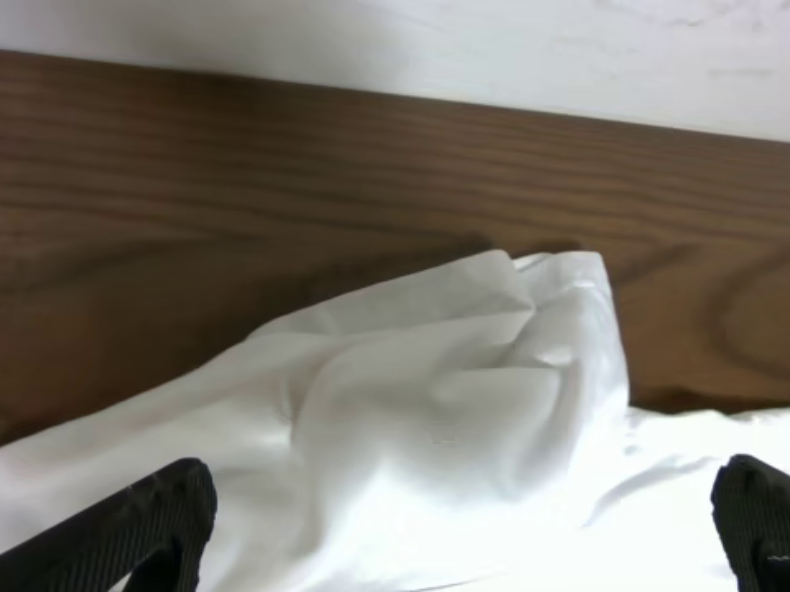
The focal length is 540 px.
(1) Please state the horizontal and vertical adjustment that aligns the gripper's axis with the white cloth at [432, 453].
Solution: Left: 0.4in, down: 1.5in
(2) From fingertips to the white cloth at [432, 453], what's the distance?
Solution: Around 2.5in
